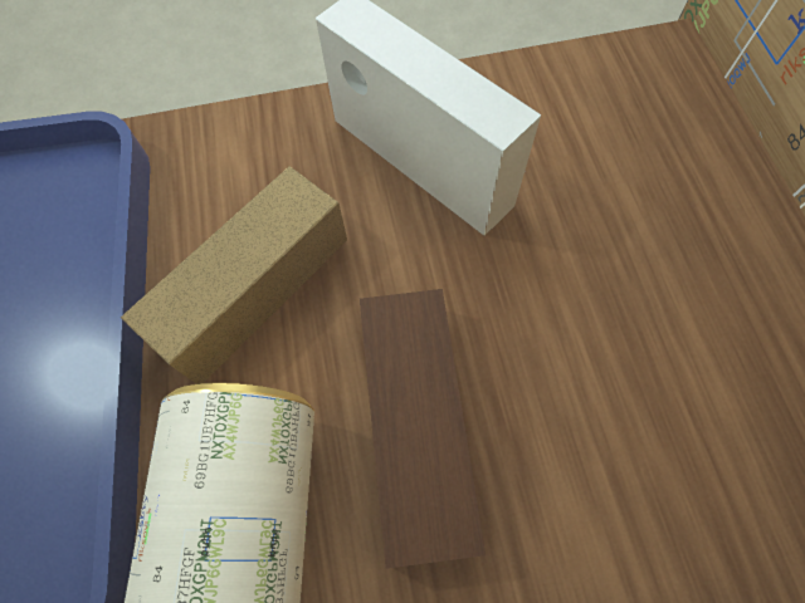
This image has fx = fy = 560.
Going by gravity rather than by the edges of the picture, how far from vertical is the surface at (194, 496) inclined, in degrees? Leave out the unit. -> 86
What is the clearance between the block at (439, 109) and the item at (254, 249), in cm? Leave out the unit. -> 6.2
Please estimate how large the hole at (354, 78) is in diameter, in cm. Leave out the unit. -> 2.2
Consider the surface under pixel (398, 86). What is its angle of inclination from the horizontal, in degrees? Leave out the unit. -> 89
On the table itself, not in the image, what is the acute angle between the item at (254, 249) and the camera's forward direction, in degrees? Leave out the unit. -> 44
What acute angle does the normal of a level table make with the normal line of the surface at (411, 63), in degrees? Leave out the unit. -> 0
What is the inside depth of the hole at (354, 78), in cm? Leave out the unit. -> 0.8
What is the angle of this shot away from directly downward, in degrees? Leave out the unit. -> 23
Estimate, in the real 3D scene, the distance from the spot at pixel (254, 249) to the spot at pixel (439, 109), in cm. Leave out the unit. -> 12.5
